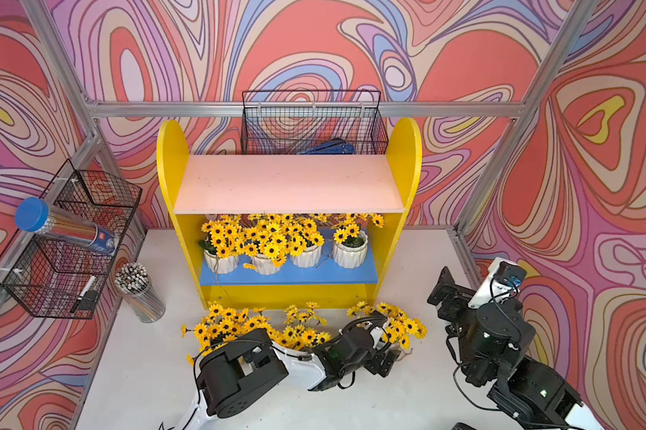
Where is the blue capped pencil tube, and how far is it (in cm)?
(33, 215), 63.4 cm
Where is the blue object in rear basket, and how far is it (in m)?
(336, 147), 0.904 m
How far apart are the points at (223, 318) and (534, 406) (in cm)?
60.8
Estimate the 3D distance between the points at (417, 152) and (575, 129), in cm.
44.1
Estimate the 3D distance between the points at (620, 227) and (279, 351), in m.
0.720
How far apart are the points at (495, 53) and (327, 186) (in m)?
0.556
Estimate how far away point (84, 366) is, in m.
0.904
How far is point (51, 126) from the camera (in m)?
0.797
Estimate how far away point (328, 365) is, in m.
0.721
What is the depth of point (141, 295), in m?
0.887
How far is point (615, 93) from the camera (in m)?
0.677
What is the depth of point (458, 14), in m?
0.775
